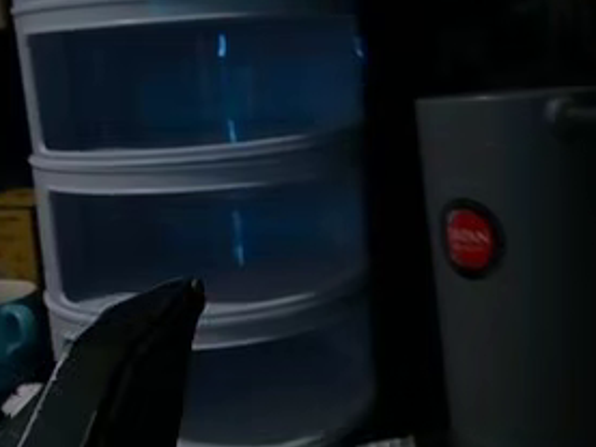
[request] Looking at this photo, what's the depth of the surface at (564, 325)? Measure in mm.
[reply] Seen from the camera, the surface at (564, 325) lies at a depth of 499 mm.
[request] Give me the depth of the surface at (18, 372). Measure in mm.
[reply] Measured from the camera, the surface at (18, 372) is 831 mm away.
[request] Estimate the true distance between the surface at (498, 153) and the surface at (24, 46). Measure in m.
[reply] The direct distance between the surface at (498, 153) and the surface at (24, 46) works out to 0.316 m.
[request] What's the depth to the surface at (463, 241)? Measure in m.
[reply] The camera is separated from the surface at (463, 241) by 0.522 m.
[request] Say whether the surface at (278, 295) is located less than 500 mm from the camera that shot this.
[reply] no
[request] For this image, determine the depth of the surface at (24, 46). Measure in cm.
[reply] The camera is separated from the surface at (24, 46) by 58.7 cm.
